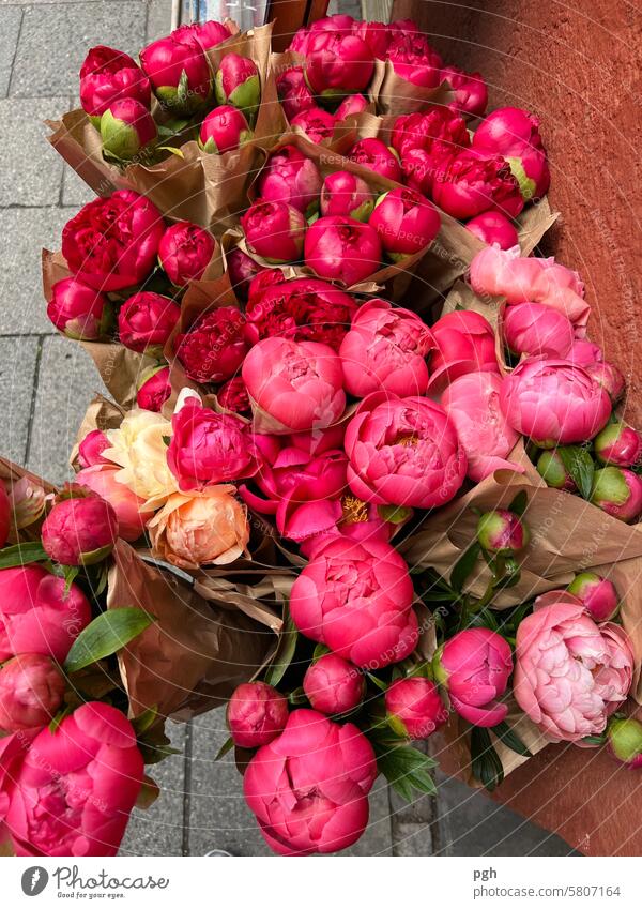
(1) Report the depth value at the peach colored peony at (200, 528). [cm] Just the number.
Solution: 76.8
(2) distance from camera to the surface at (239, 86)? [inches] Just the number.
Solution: 38.8
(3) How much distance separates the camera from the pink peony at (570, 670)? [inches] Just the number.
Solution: 29.4
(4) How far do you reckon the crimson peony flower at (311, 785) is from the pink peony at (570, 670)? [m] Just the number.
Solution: 0.233
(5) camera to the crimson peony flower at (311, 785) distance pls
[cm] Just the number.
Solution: 72.0
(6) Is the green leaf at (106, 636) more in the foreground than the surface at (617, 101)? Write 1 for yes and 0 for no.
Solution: 1
